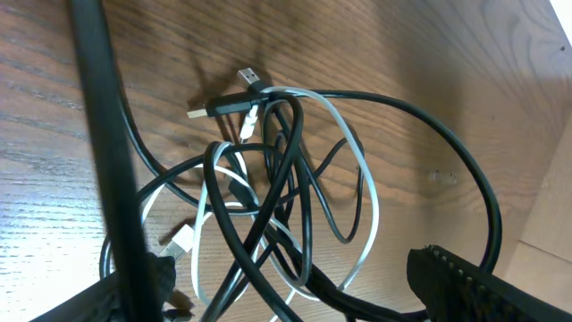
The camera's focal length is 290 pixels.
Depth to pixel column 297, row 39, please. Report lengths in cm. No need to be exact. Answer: I'd estimate 21 centimetres.
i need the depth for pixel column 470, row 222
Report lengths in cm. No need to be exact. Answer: It's about 51 centimetres away.
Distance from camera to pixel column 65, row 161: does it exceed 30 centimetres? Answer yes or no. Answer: No.
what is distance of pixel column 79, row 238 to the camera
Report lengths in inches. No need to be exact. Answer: Close to 7 inches.
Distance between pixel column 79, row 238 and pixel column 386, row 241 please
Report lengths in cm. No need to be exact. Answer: Close to 32 centimetres.
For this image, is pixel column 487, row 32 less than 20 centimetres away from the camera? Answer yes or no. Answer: No.
